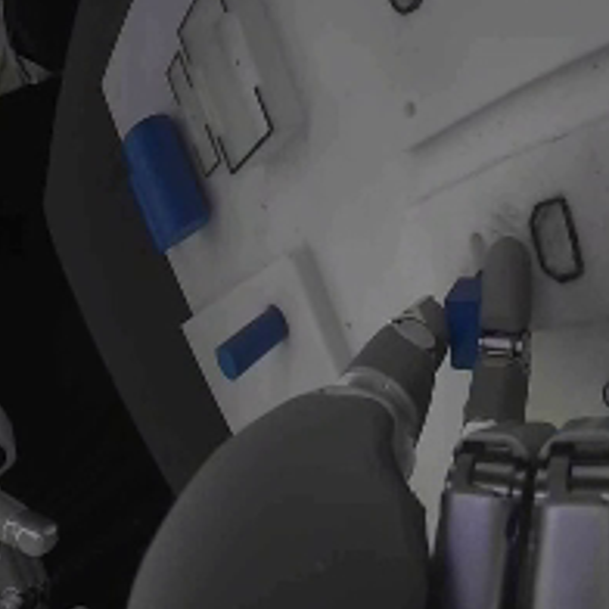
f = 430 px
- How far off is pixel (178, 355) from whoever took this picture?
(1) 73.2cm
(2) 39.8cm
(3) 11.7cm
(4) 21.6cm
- 2
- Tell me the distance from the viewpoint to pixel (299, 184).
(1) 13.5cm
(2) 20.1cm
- 2
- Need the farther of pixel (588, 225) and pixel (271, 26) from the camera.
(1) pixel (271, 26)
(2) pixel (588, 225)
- 1
